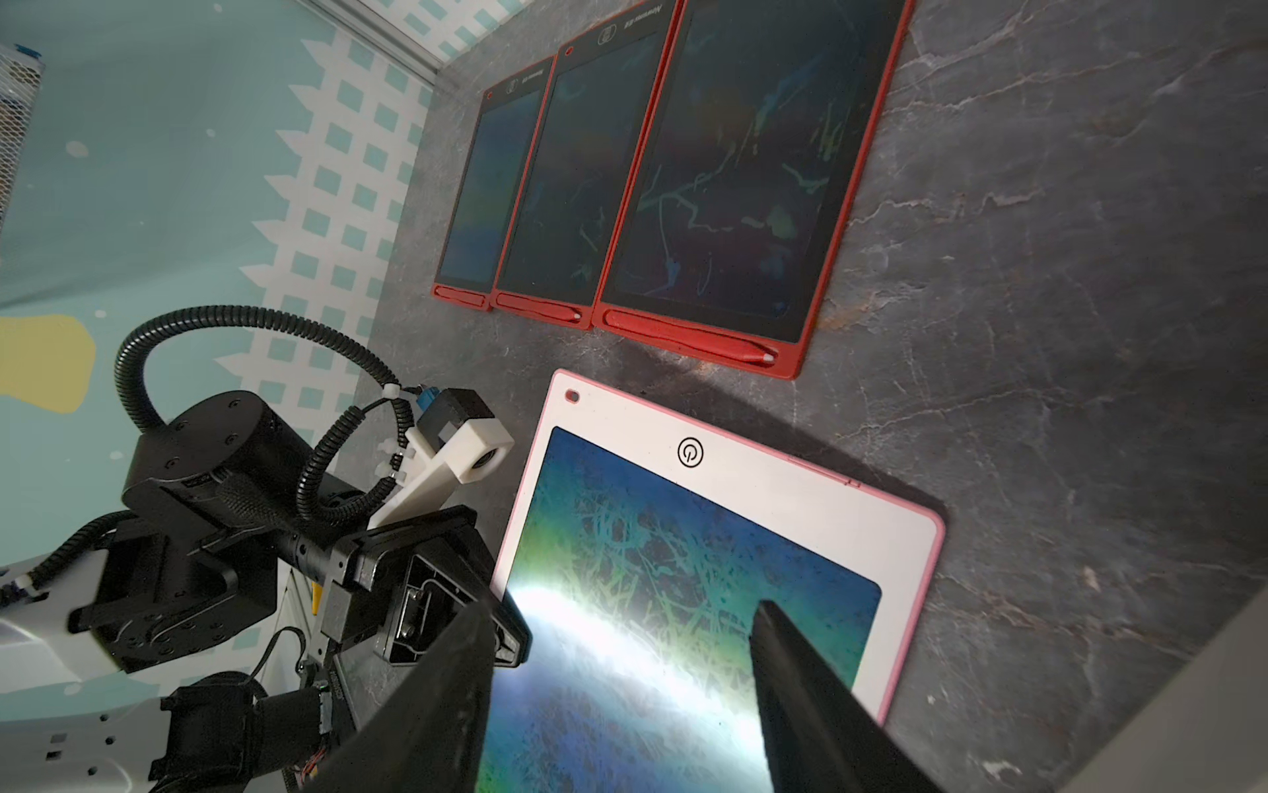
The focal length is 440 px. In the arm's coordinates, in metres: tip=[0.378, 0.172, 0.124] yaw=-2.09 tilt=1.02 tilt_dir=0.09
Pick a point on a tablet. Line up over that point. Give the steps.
Tablet: pixel (776, 75)
Spot straight below the gripper: (802, 599)
Offset right in the image ≈ 0.010 m, after correcting for the viewing angle (in raw pixels, the point is left of the landing spot)
Offset up in the image ≈ 0.232 m
Image right, in the arm's axes = (cos(yaw), sin(yaw)) = (cos(-2.09), sin(-2.09)) = (-0.496, -0.868)
Image up, in the arm's axes = (-sin(yaw), cos(yaw)) = (0.868, -0.496)
Move = offset right × image right + offset up × image up = 0.010 × (-0.496, -0.868) + 0.232 × (0.868, -0.496) = (0.196, -0.124) m
Target = tip + move = (0.378, 0.172) + (0.196, -0.124) = (0.574, 0.048) m
Length of the move = √(0.196² + (-0.124)²) = 0.232 m
Already lined up (within 0.02 m)? 0.232 ≥ 0.02, so no
